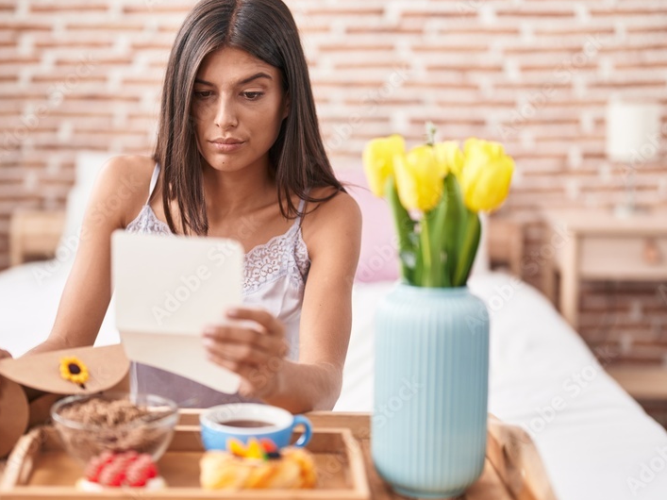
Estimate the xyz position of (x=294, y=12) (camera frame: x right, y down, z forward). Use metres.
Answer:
(-0.13, -0.81, 3.20)

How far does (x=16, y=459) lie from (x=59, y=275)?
1897 mm

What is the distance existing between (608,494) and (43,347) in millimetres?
963

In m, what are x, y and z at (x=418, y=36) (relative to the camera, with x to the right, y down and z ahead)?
(0.29, -0.73, 3.23)

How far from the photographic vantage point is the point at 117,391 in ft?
3.72

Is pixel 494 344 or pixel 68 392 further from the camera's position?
pixel 494 344

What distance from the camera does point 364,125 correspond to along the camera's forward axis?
3270 mm

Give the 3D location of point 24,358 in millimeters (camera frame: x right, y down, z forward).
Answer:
(-380, 133, 1133)

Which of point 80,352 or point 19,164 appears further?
point 19,164

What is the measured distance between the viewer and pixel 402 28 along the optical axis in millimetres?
3227

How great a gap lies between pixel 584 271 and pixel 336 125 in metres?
0.96

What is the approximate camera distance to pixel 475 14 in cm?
322

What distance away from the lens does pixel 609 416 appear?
202cm

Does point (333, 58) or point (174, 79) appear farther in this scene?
point (333, 58)

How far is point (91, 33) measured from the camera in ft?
10.4

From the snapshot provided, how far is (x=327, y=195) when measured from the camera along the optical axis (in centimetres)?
162

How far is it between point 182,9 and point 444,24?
2.93 feet

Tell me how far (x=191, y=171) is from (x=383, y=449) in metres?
0.71

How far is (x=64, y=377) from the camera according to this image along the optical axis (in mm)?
1119

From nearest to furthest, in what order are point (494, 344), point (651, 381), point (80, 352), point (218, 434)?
point (218, 434), point (80, 352), point (494, 344), point (651, 381)

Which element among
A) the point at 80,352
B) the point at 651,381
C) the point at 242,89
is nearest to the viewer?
the point at 80,352

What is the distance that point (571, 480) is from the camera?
1665 millimetres

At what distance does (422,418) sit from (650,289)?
2579 mm
